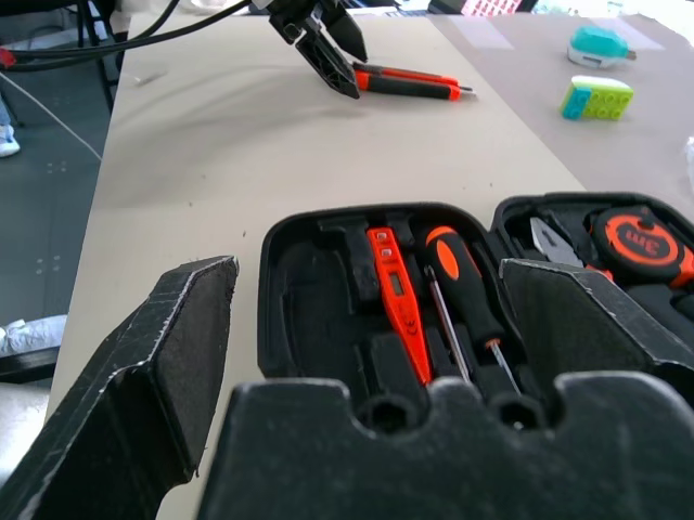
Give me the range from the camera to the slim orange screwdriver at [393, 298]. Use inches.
About 9.4 in from the camera.
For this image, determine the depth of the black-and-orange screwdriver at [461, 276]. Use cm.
Roughly 25.1 cm.
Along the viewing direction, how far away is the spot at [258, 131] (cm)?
Maybe 37.5 cm.
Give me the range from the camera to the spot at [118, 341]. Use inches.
The depth is 2.4 in.
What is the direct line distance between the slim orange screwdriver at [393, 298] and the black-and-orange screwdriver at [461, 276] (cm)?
Approximately 4.4 cm.
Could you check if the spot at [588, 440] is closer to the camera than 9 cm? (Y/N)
Y
